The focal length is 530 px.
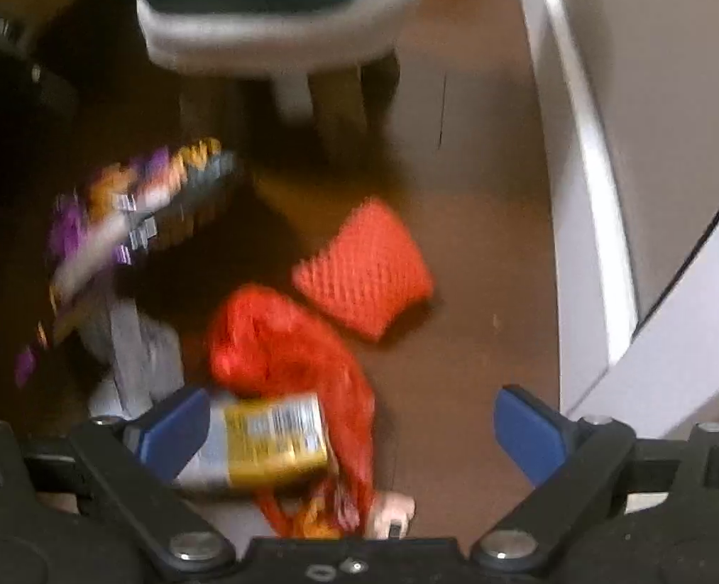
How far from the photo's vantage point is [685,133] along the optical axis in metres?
0.227

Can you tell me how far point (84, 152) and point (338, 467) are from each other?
0.464 meters

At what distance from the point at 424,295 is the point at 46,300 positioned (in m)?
0.335

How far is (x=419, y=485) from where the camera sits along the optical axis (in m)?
0.330

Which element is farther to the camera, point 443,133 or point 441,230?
point 443,133

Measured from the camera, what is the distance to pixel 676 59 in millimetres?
232

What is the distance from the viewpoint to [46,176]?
517 millimetres

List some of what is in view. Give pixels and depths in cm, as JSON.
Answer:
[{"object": "red plastic wrapper", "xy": [289, 348], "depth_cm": 35.6}]

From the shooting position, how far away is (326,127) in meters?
0.459

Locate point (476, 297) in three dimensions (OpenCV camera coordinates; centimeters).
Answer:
(9.3, 0.5, 41.2)

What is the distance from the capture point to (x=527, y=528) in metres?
0.062

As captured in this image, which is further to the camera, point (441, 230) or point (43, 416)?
point (441, 230)

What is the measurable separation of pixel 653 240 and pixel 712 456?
0.749ft

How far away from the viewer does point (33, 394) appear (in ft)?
1.203

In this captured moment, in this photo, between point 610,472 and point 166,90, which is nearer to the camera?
point 610,472

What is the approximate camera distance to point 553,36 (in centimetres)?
48.8

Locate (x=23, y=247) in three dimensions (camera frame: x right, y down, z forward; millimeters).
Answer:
(-343, -42, 458)

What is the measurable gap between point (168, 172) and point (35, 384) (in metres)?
0.209
